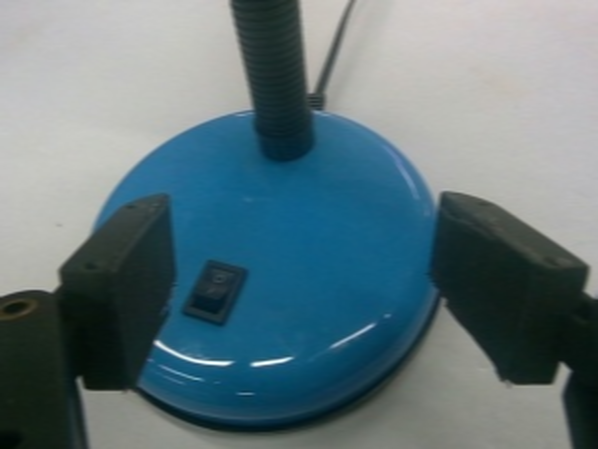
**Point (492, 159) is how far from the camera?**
19.4cm or so.

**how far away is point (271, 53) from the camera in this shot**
13.6cm or so.

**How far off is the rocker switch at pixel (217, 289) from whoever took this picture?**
It's about 13.2cm away.

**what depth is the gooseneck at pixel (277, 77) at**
14.3cm from the camera.

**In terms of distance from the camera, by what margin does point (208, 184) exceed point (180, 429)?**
Point (208, 184) is 3.2cm farther back.

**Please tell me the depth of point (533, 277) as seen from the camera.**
Around 7.3cm.

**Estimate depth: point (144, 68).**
Roughly 26.5cm.

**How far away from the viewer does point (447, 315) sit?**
Somewhere near 15.0cm.

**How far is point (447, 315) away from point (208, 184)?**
Roughly 10.4cm.

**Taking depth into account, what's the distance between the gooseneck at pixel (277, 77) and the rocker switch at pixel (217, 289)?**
Roughly 7.6cm in a straight line.

